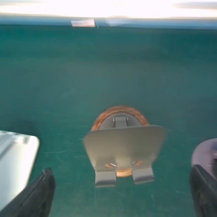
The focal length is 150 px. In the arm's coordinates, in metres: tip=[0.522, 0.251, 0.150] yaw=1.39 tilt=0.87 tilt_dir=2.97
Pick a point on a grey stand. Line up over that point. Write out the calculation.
Grey stand: pixel (124, 146)
Where the gripper would land: (118, 167)
Gap right in the image: about 0.006 m
Gap up in the image: about 0.017 m
Image right, in the arm's axes = (cos(yaw), sin(yaw)) = (cos(1.39), sin(1.39)) = (0.180, 0.984)
Image up, in the arm's axes = (-sin(yaw), cos(yaw)) = (-0.984, 0.180)
Move = gap right * image right + gap up * image up = 0.006 * (0.180, 0.984) + 0.017 * (-0.984, 0.180) = (-0.016, 0.009) m
Goal = tip + move = (0.522, 0.251) + (-0.016, 0.009) = (0.506, 0.260) m
Length of the move = sqrt((-0.016)^2 + 0.009^2) = 0.018 m
Lined up before the move (within 0.02 m)? 0.018 < 0.02, so yes
